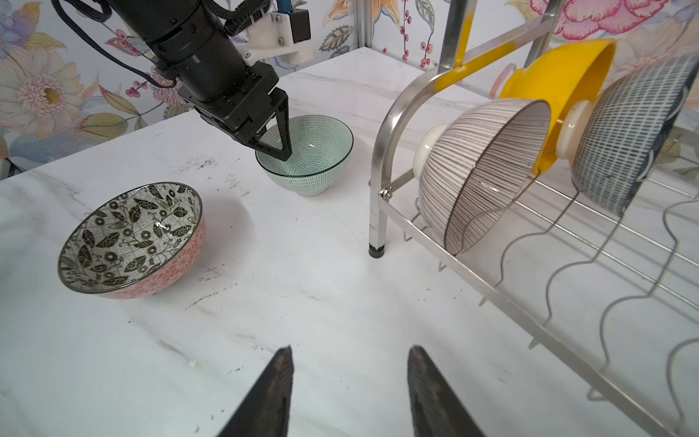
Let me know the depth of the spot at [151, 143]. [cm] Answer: 42.8 cm
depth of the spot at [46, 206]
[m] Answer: 0.350 m
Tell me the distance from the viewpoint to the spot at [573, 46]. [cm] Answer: 21.2 cm
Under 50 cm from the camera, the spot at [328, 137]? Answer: yes
